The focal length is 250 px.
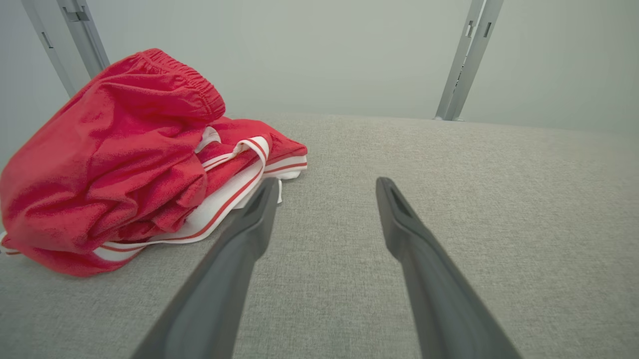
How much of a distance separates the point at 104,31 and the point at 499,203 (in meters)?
0.930

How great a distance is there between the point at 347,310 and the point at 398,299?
38mm

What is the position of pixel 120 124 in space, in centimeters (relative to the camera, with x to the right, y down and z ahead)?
(-14.0, -3.4, 16.9)

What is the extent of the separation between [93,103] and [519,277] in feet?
1.098

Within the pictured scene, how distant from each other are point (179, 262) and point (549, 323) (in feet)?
0.903

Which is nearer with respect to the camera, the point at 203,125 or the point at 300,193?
the point at 203,125

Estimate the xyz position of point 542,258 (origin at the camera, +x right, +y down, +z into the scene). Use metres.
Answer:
(0.189, 0.072, 0.198)

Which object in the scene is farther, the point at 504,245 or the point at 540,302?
the point at 504,245

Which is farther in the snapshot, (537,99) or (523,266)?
(537,99)

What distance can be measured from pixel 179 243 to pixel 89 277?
7.0 centimetres

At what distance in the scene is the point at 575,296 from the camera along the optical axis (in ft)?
0.570

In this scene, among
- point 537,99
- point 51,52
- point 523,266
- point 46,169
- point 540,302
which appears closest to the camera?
point 46,169

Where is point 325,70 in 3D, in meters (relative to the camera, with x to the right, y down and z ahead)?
(0.019, -0.285, 0.677)

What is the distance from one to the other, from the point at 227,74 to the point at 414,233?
73.7 cm

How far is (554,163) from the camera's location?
313mm

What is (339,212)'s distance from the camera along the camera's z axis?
23.2 centimetres

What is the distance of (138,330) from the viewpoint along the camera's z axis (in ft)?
0.509

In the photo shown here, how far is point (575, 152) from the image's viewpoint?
0.345 meters

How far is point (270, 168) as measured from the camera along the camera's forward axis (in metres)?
0.244

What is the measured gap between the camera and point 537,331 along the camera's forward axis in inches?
6.20

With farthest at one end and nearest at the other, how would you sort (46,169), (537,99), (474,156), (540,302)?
(537,99)
(474,156)
(540,302)
(46,169)

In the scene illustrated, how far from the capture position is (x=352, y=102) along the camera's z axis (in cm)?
73.0

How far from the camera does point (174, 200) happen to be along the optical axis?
178 millimetres
